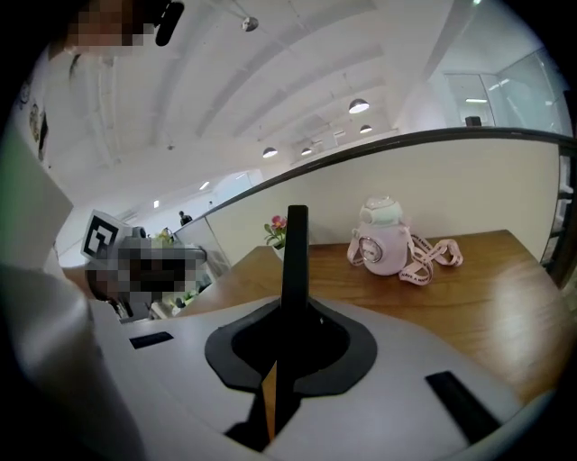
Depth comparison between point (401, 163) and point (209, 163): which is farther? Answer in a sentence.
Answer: Comparing how far point (401, 163) and point (209, 163) are from the camera, the farther is point (209, 163).
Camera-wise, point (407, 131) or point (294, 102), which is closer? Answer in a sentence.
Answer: In this photo, of point (407, 131) and point (294, 102), the one closer to the camera is point (407, 131).
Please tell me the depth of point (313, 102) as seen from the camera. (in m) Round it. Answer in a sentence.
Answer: Point (313, 102) has a depth from the camera of 3.2m.
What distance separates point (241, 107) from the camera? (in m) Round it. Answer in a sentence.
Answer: Point (241, 107) lies at roughly 2.7m from the camera.
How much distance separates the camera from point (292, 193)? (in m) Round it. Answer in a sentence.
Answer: Looking through the camera, point (292, 193) is about 0.5m away.
